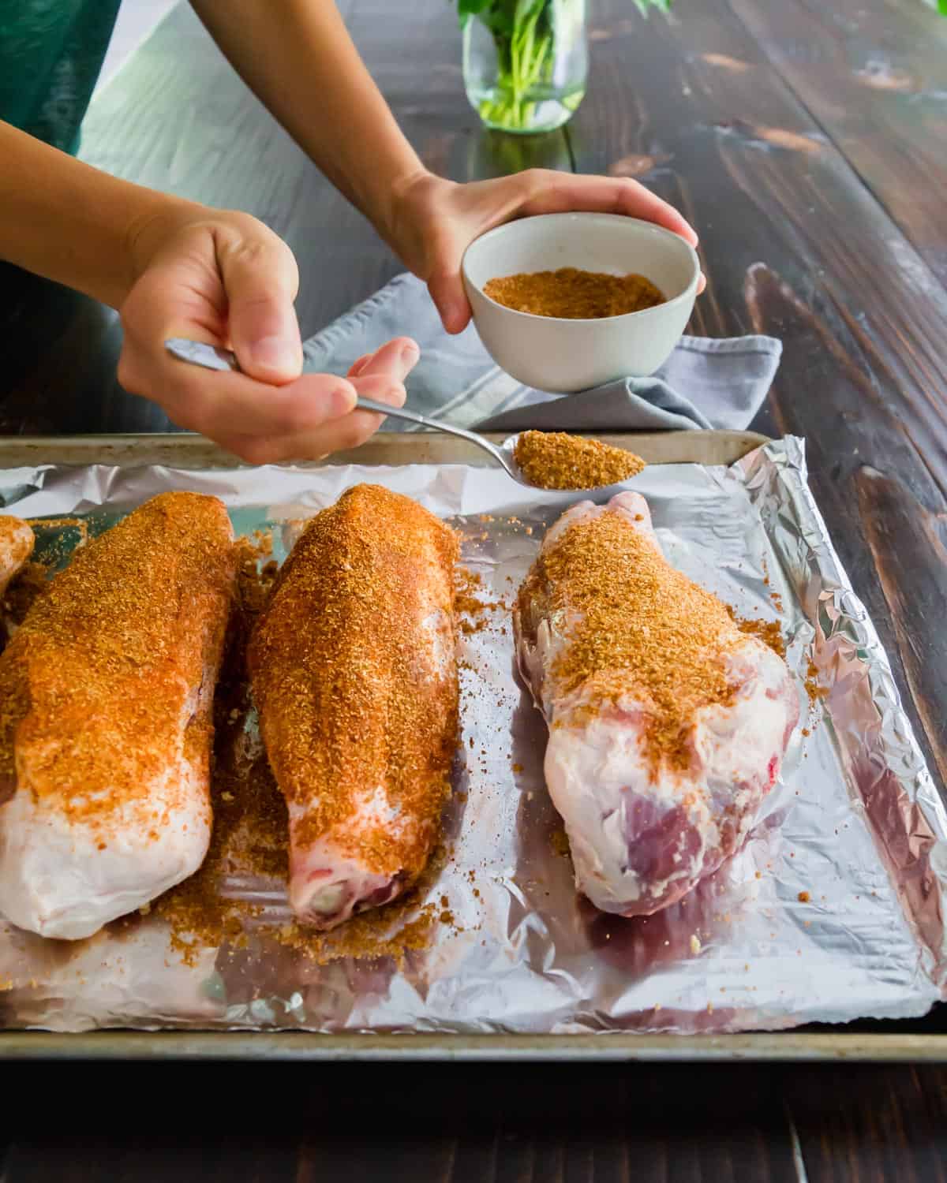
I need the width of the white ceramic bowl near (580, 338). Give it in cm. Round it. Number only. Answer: 10
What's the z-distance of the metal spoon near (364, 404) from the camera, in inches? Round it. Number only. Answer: 24
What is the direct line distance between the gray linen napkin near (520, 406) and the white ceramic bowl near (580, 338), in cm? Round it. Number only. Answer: 8
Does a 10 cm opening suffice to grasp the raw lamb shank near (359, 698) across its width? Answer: yes
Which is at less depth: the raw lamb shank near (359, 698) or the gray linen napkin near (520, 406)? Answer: raw lamb shank
